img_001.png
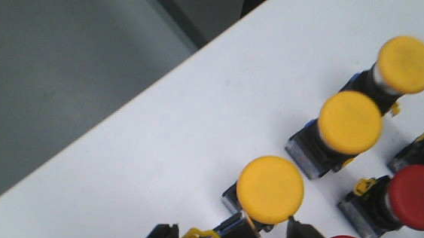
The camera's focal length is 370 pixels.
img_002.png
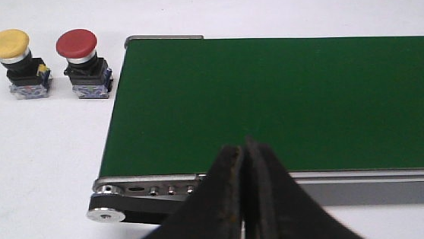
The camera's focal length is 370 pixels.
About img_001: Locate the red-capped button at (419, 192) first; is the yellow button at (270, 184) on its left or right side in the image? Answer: Left.
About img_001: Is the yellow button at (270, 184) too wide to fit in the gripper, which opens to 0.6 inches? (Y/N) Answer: Y.
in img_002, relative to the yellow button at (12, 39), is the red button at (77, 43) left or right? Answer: Right.
